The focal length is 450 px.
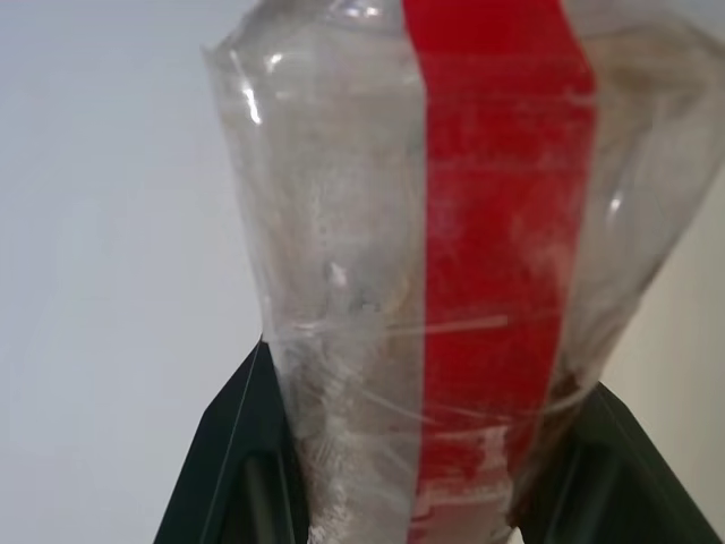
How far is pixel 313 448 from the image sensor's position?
66mm

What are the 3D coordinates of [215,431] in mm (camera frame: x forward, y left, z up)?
(65, 21, -23)

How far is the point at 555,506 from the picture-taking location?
0.222 ft

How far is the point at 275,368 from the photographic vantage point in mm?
71

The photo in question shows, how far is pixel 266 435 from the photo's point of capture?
0.06 m

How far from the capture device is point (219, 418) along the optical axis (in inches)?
2.62

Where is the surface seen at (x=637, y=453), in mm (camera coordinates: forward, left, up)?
(66, -40, -27)

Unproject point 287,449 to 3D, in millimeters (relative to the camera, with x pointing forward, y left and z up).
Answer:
(63, 11, -25)

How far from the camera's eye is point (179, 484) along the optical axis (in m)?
0.06

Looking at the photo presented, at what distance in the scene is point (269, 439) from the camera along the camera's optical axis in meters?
0.06

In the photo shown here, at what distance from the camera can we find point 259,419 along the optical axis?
0.07 m

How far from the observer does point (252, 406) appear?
0.07 meters
